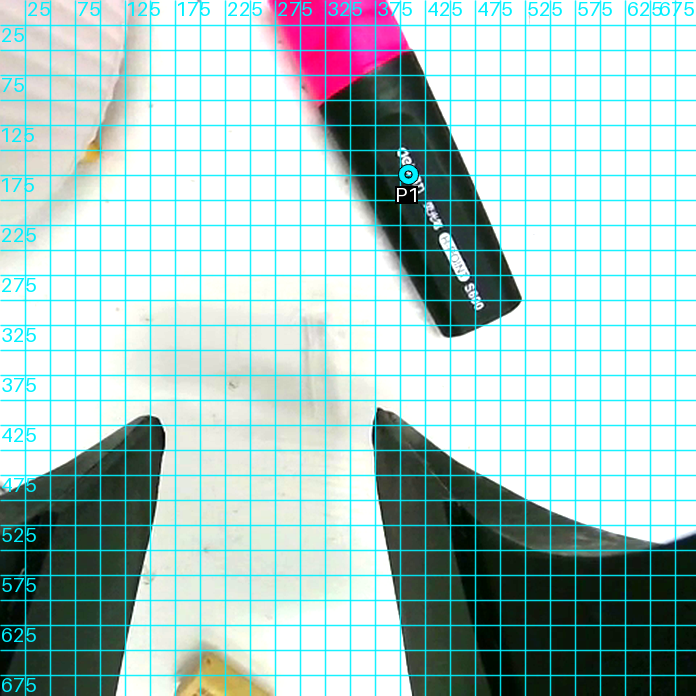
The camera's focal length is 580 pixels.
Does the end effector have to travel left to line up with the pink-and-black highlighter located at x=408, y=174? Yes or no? no
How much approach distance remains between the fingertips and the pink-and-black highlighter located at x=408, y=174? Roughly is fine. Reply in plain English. 0.05 m along the approach axis.
